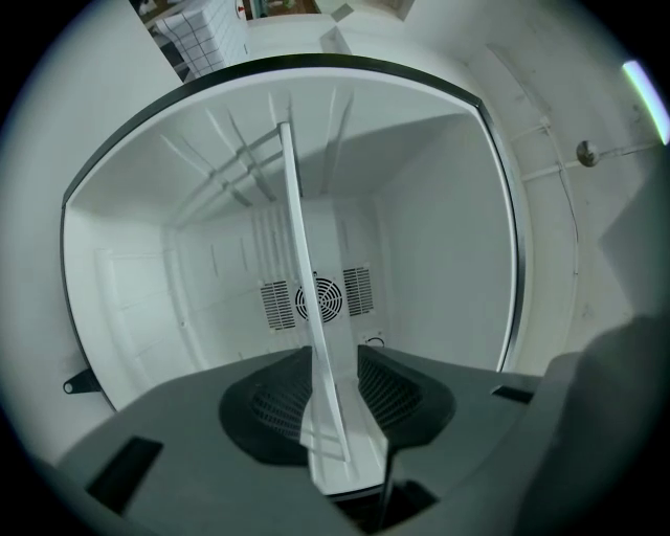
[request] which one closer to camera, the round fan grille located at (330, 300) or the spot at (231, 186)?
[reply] The spot at (231, 186)
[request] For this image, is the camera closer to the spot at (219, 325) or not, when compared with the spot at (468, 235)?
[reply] No
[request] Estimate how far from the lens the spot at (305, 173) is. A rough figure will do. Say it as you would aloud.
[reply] Seven inches
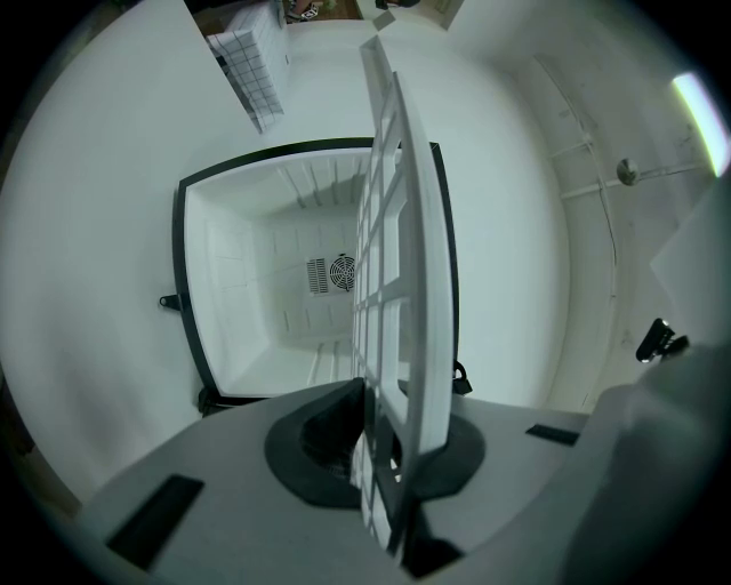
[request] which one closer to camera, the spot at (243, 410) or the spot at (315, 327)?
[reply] The spot at (243, 410)
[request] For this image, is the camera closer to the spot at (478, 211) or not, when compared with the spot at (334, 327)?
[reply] No
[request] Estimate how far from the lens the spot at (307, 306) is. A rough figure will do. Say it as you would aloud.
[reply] Sixteen inches
